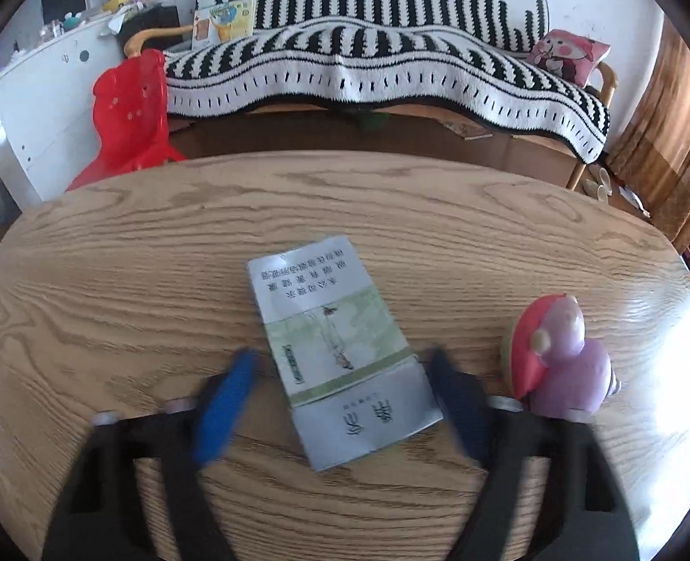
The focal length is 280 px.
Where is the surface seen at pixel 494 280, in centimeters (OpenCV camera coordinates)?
(8.8, 0.0, 14.7)

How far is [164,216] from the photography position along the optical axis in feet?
0.578

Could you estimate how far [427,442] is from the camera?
102 mm

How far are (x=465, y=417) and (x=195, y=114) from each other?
2.988ft

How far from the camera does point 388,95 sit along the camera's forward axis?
23.30 inches

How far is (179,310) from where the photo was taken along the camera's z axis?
135 mm

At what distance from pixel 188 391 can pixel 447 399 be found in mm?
114

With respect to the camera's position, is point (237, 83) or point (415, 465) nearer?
point (415, 465)

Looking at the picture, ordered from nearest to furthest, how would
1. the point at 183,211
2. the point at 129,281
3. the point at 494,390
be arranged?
the point at 494,390
the point at 129,281
the point at 183,211

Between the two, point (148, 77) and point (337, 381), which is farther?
point (148, 77)

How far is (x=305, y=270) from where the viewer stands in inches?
5.26

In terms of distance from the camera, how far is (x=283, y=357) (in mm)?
109

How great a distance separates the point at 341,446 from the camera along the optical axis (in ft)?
0.295

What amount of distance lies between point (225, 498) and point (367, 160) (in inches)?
9.27

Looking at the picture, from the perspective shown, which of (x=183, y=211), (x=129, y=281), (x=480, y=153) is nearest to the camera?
(x=129, y=281)

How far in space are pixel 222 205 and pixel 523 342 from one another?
0.198 metres

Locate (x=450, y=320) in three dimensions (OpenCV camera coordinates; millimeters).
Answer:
(53, 20, 134)

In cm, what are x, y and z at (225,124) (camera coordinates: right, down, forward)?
(-40.9, -53.8, 78.7)

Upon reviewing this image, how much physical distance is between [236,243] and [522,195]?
0.224 meters

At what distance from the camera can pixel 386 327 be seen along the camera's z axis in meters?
0.115

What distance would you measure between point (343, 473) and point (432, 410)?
0.045m

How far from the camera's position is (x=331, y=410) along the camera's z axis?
0.319 ft

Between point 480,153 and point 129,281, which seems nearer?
point 129,281
